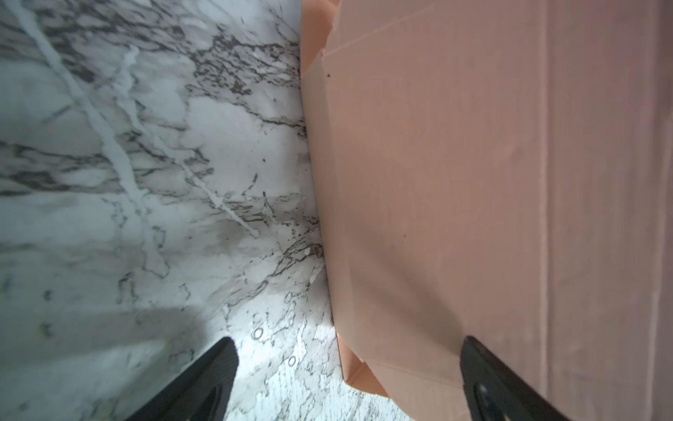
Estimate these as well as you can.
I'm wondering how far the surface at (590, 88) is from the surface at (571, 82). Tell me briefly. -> Close to 5 mm.
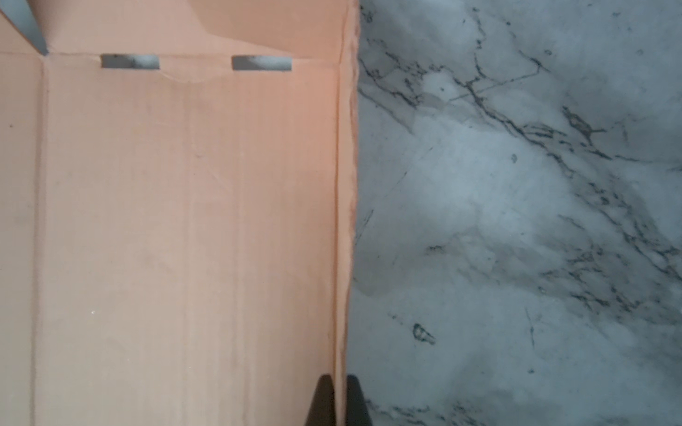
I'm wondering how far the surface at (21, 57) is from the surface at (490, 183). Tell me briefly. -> Close to 165 mm.
